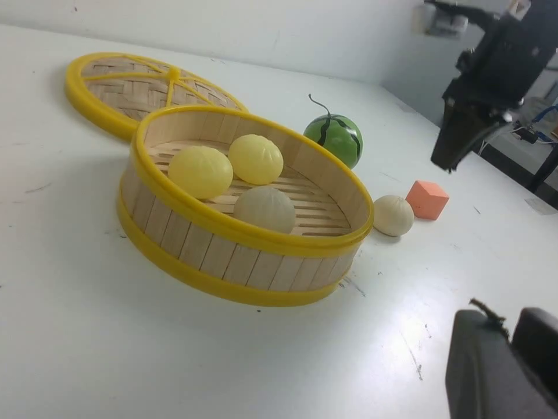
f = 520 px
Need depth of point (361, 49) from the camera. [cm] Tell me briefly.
About 110.2 centimetres.
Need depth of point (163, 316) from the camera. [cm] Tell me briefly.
About 37.0 centimetres.
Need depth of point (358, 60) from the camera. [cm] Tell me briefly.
About 112.2 centimetres.
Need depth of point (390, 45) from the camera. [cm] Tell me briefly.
About 115.1 centimetres.
